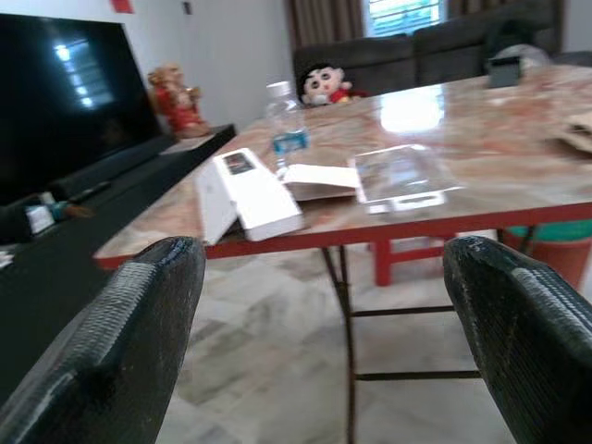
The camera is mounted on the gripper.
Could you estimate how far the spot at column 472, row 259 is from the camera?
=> approximately 0.083m
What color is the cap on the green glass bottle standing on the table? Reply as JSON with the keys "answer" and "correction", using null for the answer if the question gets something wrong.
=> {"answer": null, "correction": "The bottle on the table is clear, not green glass."}
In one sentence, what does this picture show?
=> A gripper's two dark fingers face a folding table with a marble-patterned top in a living room, with a white box and other items on the table, a large TV to the left and a dark sofa behind.
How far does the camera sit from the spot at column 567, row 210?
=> approximately 0.357m
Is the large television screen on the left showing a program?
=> No, it's dark.
